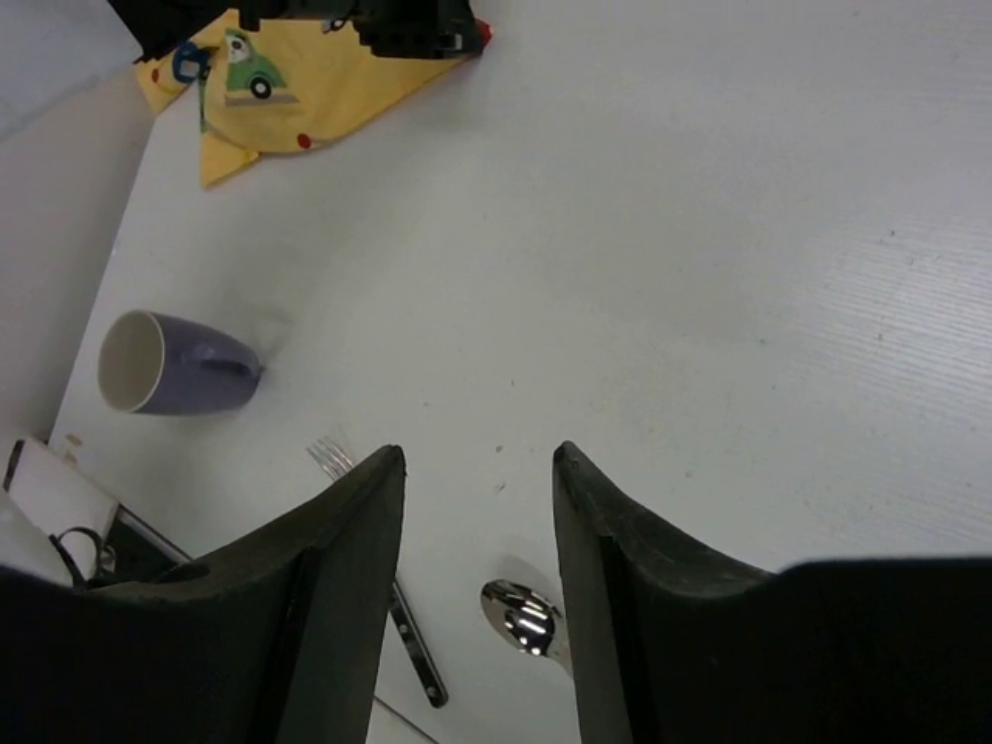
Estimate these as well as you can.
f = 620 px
Does the spoon lie closer than 20 centimetres to the tips of the claw? No
How far in front of the tool tip does the purple mug sit along the tool axis, ignoring sideways offset? Report lengths in centimeters. A rough figure will do. Spell it out. Twenty-one centimetres
Give the straight-line distance between the fork and the tool tip. Report lengths in centimeters. A rough figure will do. Spell it out. Thirty-seven centimetres
The purple mug sideways from the fingers: how far? Report lengths in centimeters. A rough figure will do. Spell it out. Left twenty-four centimetres
